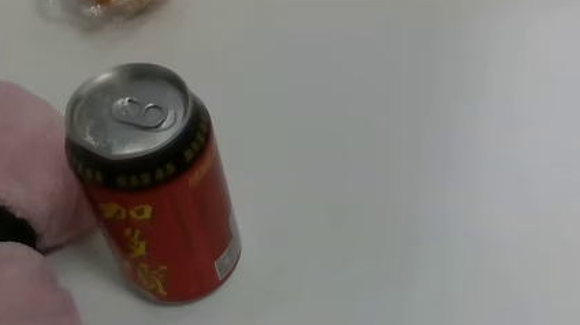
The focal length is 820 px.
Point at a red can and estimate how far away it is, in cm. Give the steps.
Location: (153, 186)
Opposite edges: (96, 212), (218, 153)
Size in the image = √((218 − 96)² + (212 − 153)²) = 136 px
Actual size ≈ 5.5 cm
Distance from the camera = focal length × actual size / size in the image = 820 × 5.5 / 136 = 33.2 cm
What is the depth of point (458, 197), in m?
0.434
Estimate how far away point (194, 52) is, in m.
0.522
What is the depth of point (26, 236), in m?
0.385
